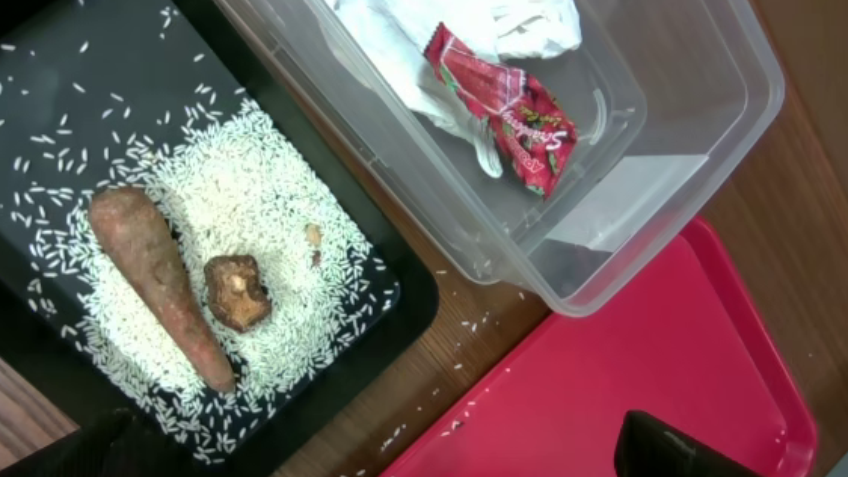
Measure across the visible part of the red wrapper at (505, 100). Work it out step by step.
Physical size ≈ 3.8 cm
Opposite edges: (484, 118), (533, 78)
Size in the image = sqrt((533 - 484)^2 + (118 - 78)^2) = 63 px
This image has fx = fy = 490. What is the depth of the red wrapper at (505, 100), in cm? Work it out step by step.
Distance = focal length * physical size / size in the image = 490 * 3.8 / 63 = 29.6 cm
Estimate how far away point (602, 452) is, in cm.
38.1
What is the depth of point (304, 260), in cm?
29.8
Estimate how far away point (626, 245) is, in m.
0.258
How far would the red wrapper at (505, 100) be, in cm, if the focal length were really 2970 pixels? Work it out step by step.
Distance = focal length * physical size / size in the image = 2970 * 3.8 / 63 = 179.1 cm
